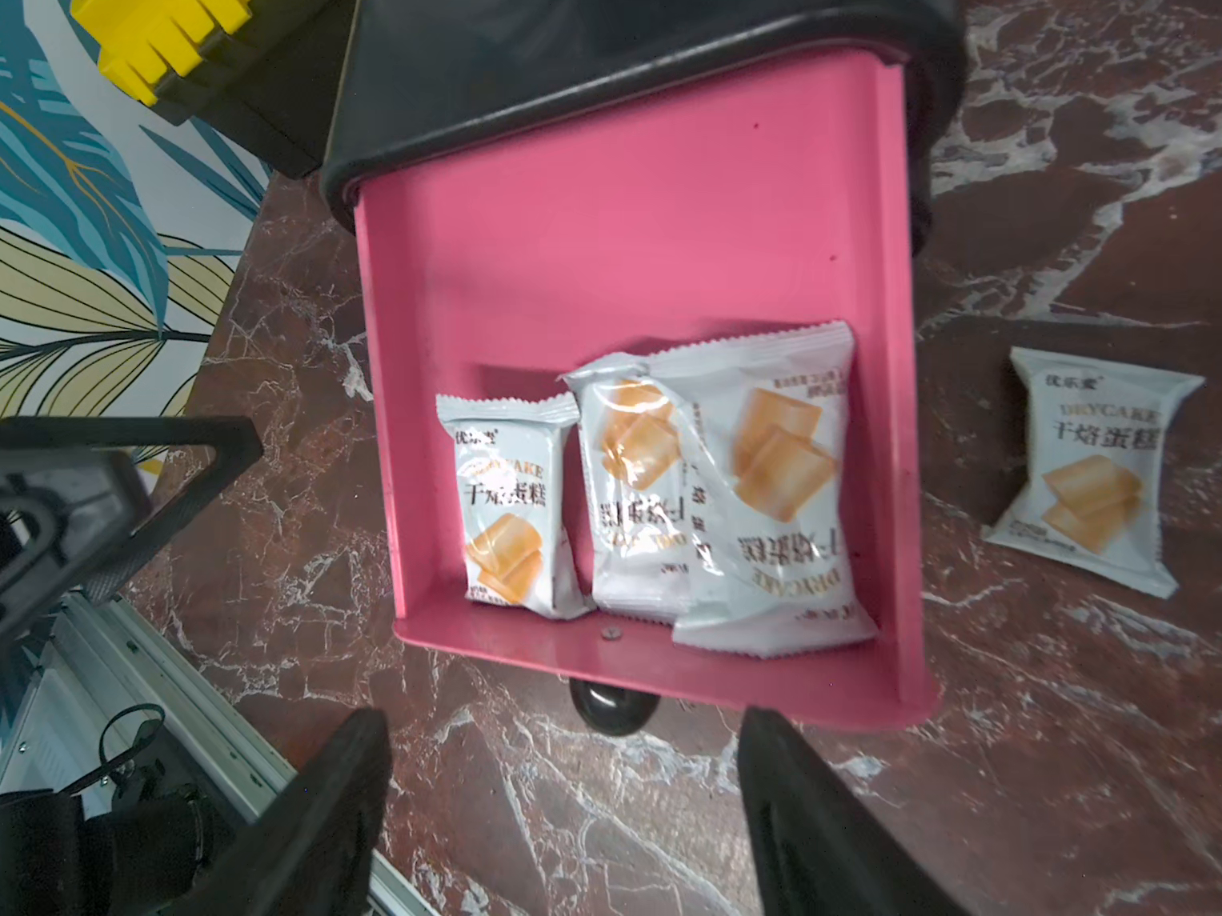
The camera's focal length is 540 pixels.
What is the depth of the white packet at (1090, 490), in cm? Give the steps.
Actual span ≈ 7.3 cm
Edge pixels: (1079, 566), (1110, 362)
Apparent span = √((1110 - 1079)² + (566 - 362)²) = 206 px
Depth = focal length · actual span / apparent span = 540 · 7.3 / 206 = 19.1 cm
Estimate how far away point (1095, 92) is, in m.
0.24
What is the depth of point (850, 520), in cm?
14.9
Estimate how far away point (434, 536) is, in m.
0.22
